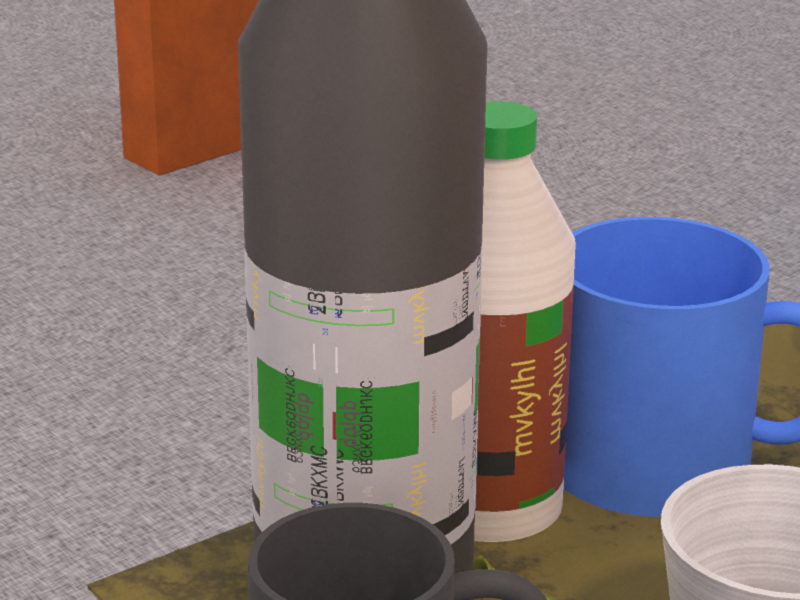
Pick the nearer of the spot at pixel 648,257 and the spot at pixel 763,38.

the spot at pixel 648,257

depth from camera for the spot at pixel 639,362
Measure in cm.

approximately 82.8 centimeters

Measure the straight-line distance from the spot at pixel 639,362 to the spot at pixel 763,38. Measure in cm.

approximately 328.5 centimeters

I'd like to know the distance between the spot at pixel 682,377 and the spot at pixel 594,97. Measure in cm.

approximately 291.3 centimeters

